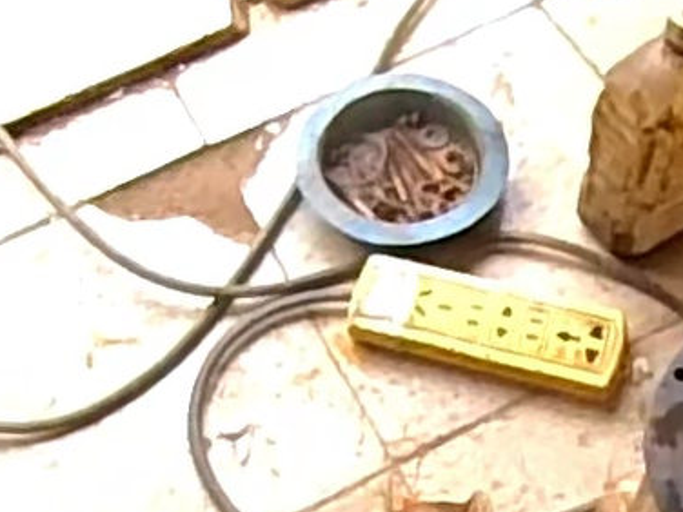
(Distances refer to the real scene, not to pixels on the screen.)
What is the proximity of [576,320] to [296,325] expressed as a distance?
0.645 feet

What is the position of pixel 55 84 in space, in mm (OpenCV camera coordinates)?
(-239, -143, 968)

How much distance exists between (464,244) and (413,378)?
113mm

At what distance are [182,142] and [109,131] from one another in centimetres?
6.0

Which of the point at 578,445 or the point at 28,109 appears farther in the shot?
the point at 28,109

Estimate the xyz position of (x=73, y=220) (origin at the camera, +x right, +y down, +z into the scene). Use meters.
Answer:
(-0.205, -0.027, 0.890)

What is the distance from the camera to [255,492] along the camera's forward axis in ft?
2.572

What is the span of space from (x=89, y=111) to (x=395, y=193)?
0.270 metres

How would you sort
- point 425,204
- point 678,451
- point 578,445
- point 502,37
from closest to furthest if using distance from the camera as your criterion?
point 678,451, point 578,445, point 425,204, point 502,37

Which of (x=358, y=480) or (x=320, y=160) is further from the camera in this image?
(x=320, y=160)

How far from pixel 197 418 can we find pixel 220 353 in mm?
53

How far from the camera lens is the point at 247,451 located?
79.8cm

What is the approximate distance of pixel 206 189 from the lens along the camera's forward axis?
920mm

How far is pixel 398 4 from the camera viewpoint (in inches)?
39.62

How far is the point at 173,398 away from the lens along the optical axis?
82.1 centimetres

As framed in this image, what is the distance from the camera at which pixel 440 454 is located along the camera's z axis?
0.790 metres

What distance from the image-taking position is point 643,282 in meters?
0.848

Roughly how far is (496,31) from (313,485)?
0.424 m

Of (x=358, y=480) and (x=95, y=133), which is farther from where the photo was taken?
(x=95, y=133)

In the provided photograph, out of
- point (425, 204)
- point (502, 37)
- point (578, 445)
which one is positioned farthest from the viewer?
point (502, 37)

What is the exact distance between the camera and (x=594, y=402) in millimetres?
797

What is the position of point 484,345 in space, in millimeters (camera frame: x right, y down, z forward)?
(97, 61, 802)

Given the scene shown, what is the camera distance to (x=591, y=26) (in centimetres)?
98.2
